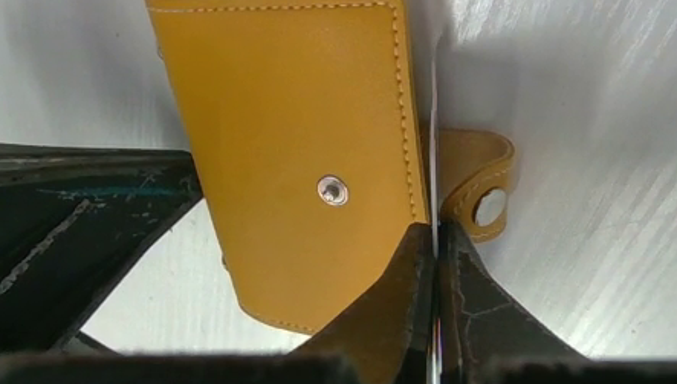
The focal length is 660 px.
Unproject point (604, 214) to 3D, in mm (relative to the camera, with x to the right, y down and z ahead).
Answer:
(67, 6, 158)

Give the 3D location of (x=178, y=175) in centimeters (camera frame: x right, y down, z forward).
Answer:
(-4.7, -0.5, 21.0)

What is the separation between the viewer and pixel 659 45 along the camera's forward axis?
132 mm

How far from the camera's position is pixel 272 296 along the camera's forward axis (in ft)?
0.682

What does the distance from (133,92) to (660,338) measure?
0.175 metres

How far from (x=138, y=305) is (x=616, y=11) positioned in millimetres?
221

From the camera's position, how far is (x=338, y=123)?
0.164 metres

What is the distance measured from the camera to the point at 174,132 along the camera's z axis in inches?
8.74

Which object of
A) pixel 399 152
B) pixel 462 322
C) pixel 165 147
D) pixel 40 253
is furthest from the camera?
pixel 165 147

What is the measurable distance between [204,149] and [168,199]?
2.7 cm

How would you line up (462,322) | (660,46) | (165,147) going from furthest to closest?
(165,147), (660,46), (462,322)

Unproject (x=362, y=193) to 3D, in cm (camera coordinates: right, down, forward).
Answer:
(0.7, 0.0, 17.1)

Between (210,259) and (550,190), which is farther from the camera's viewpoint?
(210,259)

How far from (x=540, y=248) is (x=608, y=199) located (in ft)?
0.082

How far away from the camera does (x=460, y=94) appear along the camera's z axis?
0.533 ft

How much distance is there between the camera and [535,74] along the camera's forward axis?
150 mm

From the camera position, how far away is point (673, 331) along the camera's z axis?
0.164 meters

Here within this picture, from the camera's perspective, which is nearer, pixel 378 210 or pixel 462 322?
pixel 462 322

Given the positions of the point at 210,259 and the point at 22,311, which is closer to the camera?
the point at 22,311

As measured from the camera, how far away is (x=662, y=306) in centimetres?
16.2

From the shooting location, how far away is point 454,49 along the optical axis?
157 millimetres

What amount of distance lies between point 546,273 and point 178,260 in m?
0.140

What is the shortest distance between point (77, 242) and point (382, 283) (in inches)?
4.85
